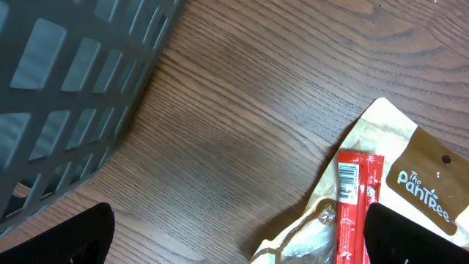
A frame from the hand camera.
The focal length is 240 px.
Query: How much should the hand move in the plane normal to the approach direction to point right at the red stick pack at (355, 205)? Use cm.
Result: 9.8 centimetres right; 6.6 centimetres down
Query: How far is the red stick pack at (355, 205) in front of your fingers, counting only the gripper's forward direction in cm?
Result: 7.7 centimetres
